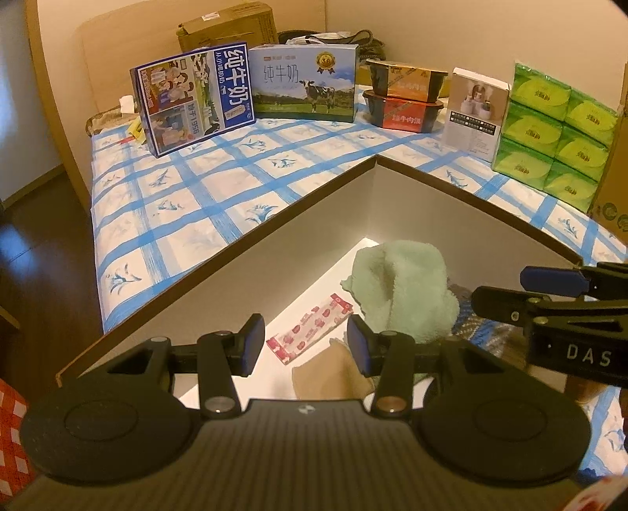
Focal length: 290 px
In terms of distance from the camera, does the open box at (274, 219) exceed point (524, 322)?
yes

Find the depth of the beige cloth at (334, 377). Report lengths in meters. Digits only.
0.204

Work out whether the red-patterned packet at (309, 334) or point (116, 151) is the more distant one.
point (116, 151)

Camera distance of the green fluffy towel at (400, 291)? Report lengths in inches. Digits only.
8.6

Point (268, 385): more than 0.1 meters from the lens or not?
yes

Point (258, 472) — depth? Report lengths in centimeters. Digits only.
4.0

